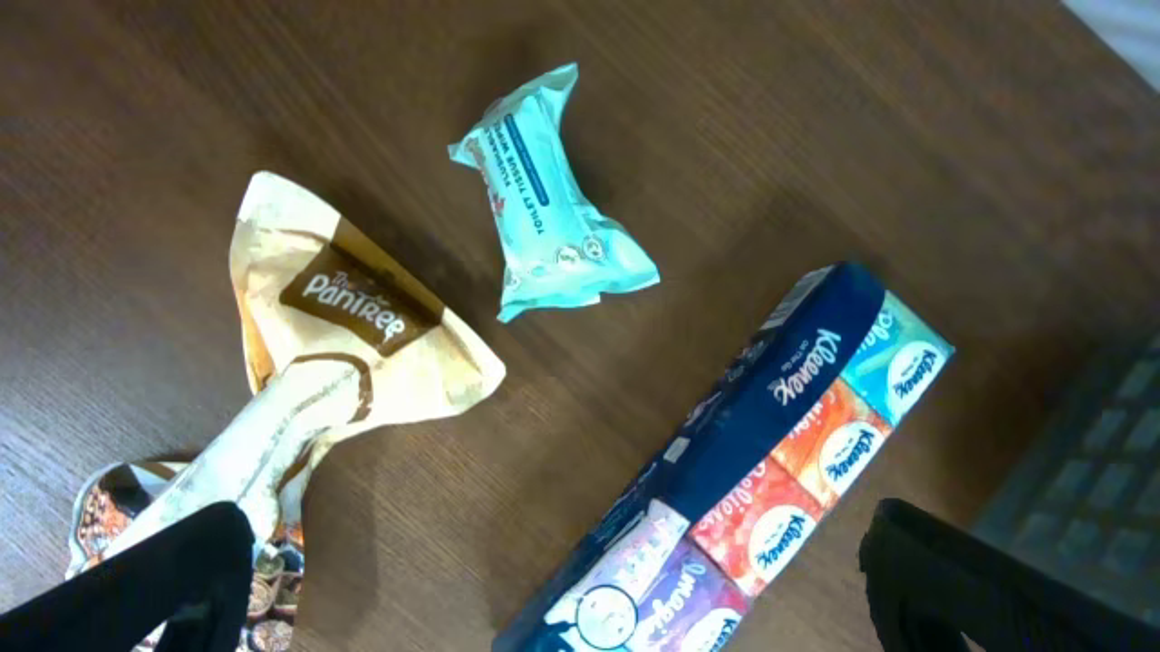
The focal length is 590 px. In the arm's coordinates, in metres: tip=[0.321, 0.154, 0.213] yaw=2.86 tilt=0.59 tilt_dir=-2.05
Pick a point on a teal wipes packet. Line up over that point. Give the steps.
Teal wipes packet: pixel (573, 256)
Going straight down, the gripper lands at: (522, 438)
Offset right in the image ≈ 0.020 m
Offset up in the image ≈ 0.090 m
Image right, in the arm's axes = (cos(yaw), sin(yaw)) = (cos(2.86), sin(2.86)) = (-0.961, 0.278)
Image up, in the arm's axes = (-sin(yaw), cos(yaw)) = (-0.278, -0.961)
Move = offset right · image right + offset up · image up = 0.020 · (-0.961, 0.278) + 0.090 · (-0.278, -0.961) = (-0.044, -0.081) m
Goal = tip + move = (0.321, 0.154) + (-0.044, -0.081) = (0.277, 0.073) m
Distance to move = √((-0.044)² + (-0.081)²) = 0.092 m
Already lined up (within 0.02 m)? 0.092 ≥ 0.02, so no
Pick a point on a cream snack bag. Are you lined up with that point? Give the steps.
Cream snack bag: pixel (368, 361)
Going straight down, the gripper lands at: (522, 438)
Offset right in the image ≈ -0.073 m
Offset up in the image ≈ 0.038 m
Image right, in the arm's axes = (cos(yaw), sin(yaw)) = (cos(2.86), sin(2.86)) = (-0.961, 0.278)
Image up, in the arm's axes = (-sin(yaw), cos(yaw)) = (-0.278, -0.961)
Move = offset right · image right + offset up · image up = -0.073 · (-0.961, 0.278) + 0.038 · (-0.278, -0.961) = (0.060, -0.057) m
Goal = tip + move = (0.321, 0.154) + (0.060, -0.057) = (0.381, 0.097) m
Distance to move = √(0.060² + (-0.057)²) = 0.083 m
Lined up (within 0.02 m)? 0.083 ≥ 0.02, so no
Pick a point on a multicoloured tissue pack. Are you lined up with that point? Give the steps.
Multicoloured tissue pack: pixel (707, 526)
Going straight down, the gripper lands at: (522, 438)
Offset right in the image ≈ 0.082 m
Offset up in the image ≈ -0.035 m
Image right, in the arm's axes = (cos(yaw), sin(yaw)) = (cos(2.86), sin(2.86)) = (-0.961, 0.278)
Image up, in the arm's axes = (-sin(yaw), cos(yaw)) = (-0.278, -0.961)
Move = offset right · image right + offset up · image up = 0.082 · (-0.961, 0.278) + (-0.035) · (-0.278, -0.961) = (-0.069, 0.056) m
Goal = tip + move = (0.321, 0.154) + (-0.069, 0.056) = (0.252, 0.210) m
Distance to move = √((-0.069)² + 0.056²) = 0.089 m
Lined up (within 0.02 m)? 0.089 ≥ 0.02, so no
